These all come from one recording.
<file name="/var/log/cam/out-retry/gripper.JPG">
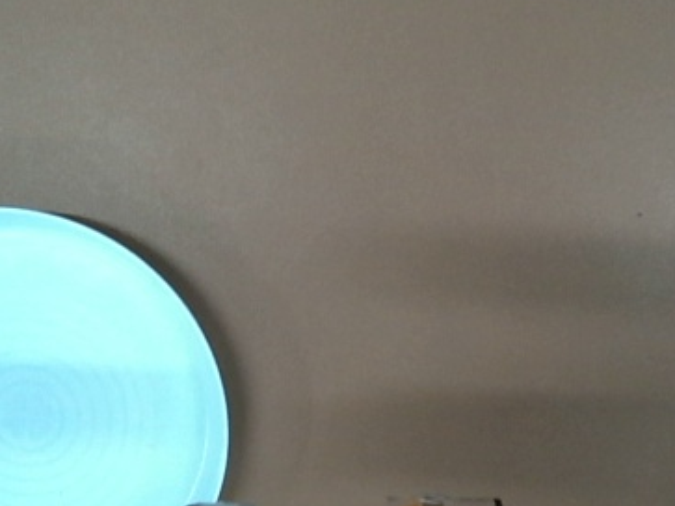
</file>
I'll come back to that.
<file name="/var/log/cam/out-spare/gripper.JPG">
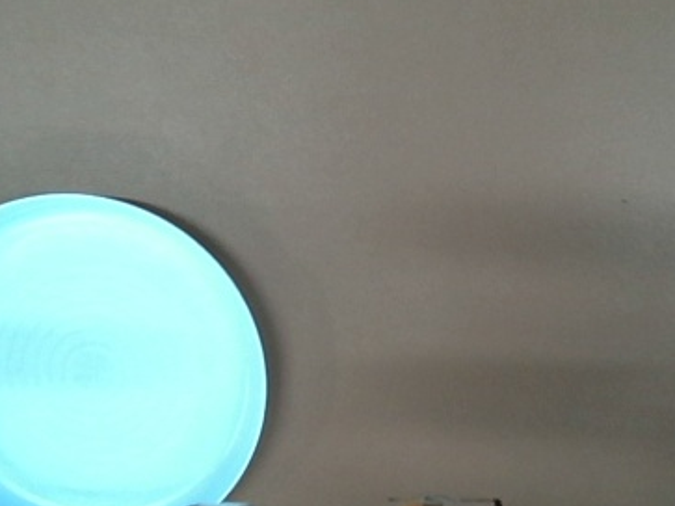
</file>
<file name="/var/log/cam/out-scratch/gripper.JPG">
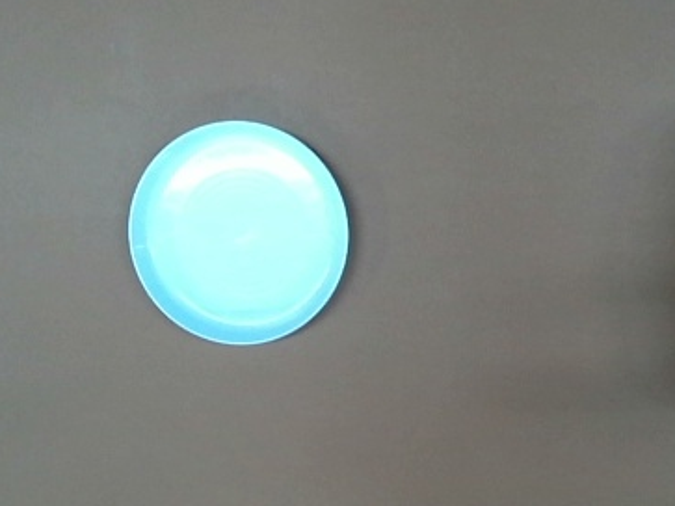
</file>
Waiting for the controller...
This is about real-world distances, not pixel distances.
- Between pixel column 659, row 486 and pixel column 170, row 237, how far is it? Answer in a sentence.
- The actual distance between pixel column 170, row 237 and pixel column 659, row 486 is close to 47.7 centimetres.
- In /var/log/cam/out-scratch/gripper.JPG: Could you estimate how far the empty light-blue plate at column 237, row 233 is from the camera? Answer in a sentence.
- The depth of the empty light-blue plate at column 237, row 233 is 62.5 centimetres.
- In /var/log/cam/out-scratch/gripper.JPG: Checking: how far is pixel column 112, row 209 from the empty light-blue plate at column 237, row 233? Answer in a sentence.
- Going straight from pixel column 112, row 209 to the empty light-blue plate at column 237, row 233 covers 11.1 centimetres.
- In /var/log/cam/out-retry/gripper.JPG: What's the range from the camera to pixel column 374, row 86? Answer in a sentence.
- The camera is separated from pixel column 374, row 86 by 31.2 centimetres.
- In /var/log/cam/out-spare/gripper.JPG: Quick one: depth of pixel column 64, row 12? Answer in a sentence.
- The photo places pixel column 64, row 12 at a depth of 35.9 centimetres.
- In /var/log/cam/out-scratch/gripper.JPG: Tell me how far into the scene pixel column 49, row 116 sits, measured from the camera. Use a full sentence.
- The distance between the camera and pixel column 49, row 116 comes out to 64.0 centimetres.
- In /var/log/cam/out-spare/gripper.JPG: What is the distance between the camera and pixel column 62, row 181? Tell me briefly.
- Pixel column 62, row 181 sits 36.9 centimetres from the camera.
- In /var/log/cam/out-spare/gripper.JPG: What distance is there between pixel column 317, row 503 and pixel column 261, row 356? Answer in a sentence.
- Measured point to point, pixel column 317, row 503 and pixel column 261, row 356 are 9.2 centimetres apart.
